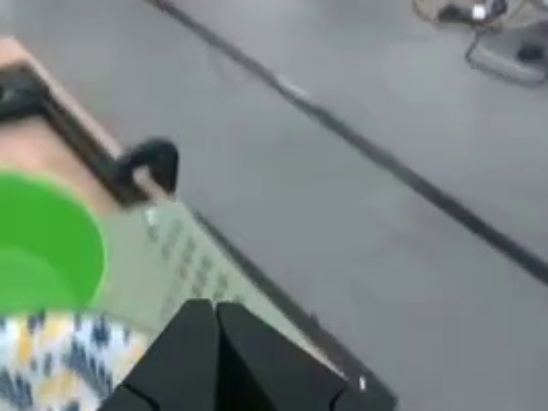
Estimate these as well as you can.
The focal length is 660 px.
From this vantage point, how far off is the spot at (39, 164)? About 600mm from the camera.
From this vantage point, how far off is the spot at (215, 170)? About 1973mm from the camera.
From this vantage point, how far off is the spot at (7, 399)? About 225mm from the camera.
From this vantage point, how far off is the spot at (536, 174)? About 2228mm from the camera.
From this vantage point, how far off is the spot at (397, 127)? About 2308mm from the camera.
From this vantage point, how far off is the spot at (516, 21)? About 2930mm from the camera.
